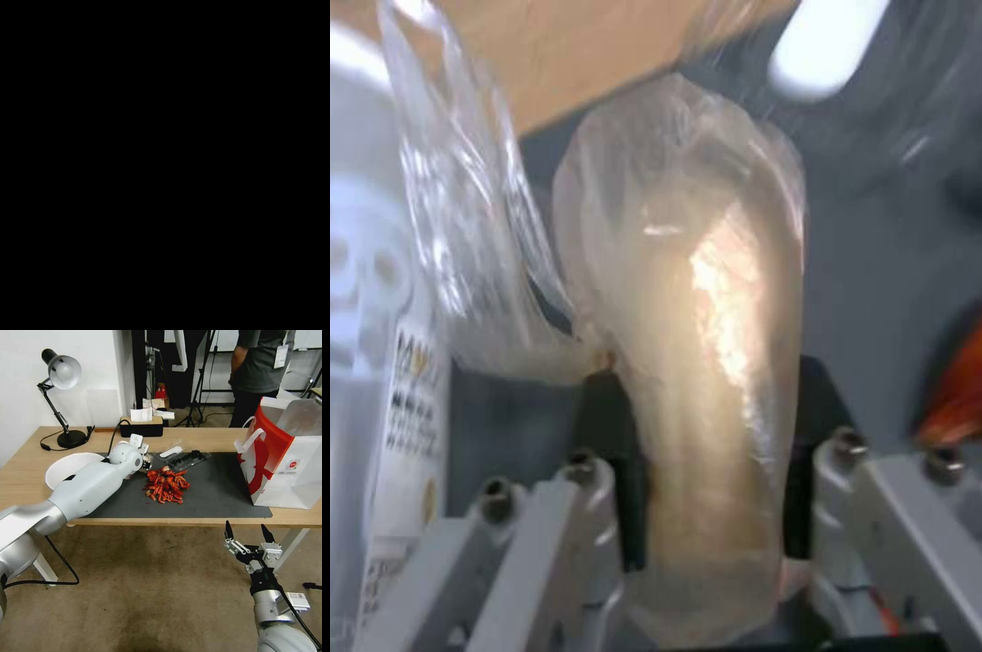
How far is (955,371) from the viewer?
14.0cm

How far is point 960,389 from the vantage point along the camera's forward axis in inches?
5.39

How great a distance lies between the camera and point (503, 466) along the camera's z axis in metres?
0.163

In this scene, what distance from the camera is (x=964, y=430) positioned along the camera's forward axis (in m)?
0.134

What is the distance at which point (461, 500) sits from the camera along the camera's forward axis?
16.4cm

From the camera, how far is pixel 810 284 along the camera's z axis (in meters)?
0.164

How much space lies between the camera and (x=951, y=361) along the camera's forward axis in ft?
0.475

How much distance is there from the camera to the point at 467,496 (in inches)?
6.46
